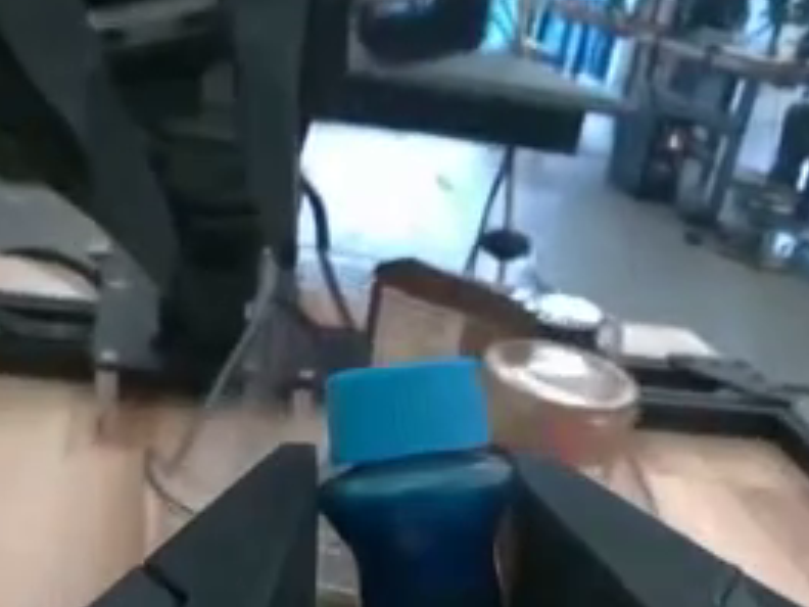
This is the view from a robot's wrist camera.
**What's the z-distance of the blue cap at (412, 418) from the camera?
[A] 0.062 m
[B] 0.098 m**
[B]

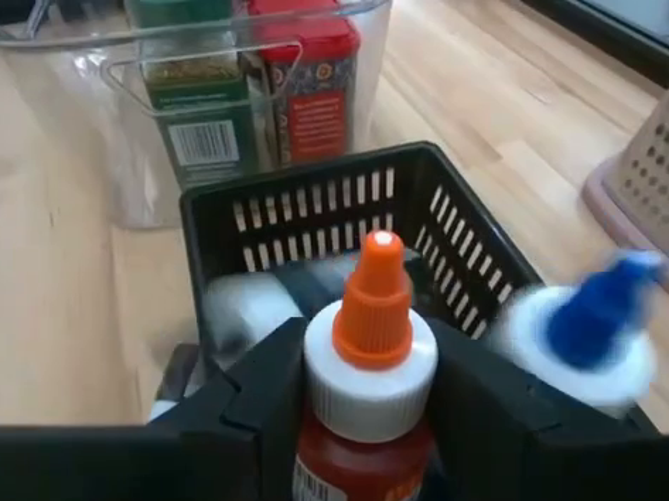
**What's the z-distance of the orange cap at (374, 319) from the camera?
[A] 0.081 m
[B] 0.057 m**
[A]

